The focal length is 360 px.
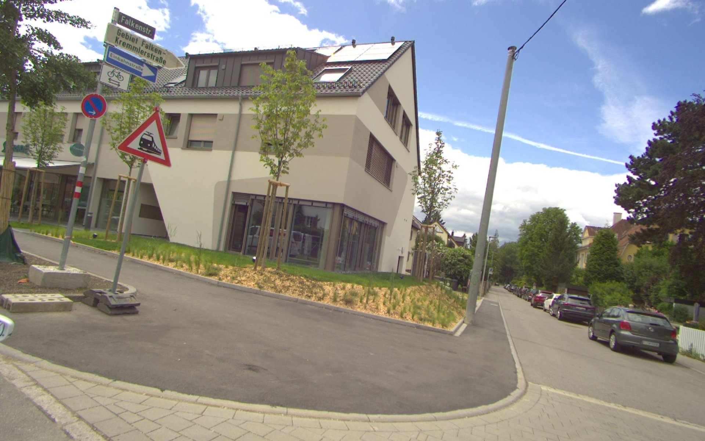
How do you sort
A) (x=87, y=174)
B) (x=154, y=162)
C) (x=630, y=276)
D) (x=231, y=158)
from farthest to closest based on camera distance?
(x=630, y=276) → (x=87, y=174) → (x=231, y=158) → (x=154, y=162)

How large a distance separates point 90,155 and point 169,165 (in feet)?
62.5

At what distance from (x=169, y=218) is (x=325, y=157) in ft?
28.5

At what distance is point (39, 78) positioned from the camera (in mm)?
7303

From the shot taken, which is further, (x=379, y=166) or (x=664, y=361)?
(x=379, y=166)

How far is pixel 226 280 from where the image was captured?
8937mm

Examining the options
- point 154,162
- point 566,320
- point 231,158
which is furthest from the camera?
point 566,320

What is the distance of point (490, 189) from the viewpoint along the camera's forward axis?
12136 millimetres

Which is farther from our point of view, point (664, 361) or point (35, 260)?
point (664, 361)

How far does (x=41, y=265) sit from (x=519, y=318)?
18943 millimetres

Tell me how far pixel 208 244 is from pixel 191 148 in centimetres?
485

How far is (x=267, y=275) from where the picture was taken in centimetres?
958

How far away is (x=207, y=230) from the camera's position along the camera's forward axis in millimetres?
16716

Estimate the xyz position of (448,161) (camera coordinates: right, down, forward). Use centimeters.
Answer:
(400, -282, 1534)

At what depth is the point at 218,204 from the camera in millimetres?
16659

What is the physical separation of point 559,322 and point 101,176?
26.6 meters

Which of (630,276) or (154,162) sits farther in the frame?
(630,276)

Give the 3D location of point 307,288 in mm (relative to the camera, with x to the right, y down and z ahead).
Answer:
(-1216, 1442, 9385)

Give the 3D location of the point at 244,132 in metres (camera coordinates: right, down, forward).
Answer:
(-4.97, -4.29, 16.49)

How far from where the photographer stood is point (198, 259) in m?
9.84

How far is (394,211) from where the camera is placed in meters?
21.5

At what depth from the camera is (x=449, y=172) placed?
14.7 m

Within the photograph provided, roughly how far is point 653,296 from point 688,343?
27636 mm
